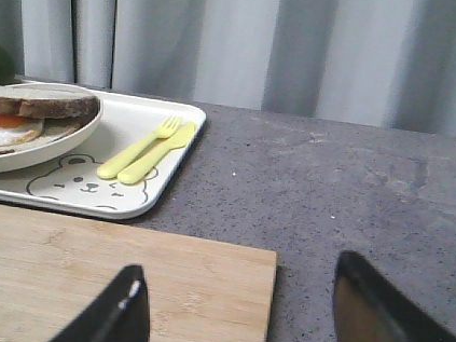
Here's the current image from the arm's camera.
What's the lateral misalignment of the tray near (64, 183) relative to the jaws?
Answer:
171 millimeters left
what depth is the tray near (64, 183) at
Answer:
approx. 515 millimeters
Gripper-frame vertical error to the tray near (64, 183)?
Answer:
138 millimeters down
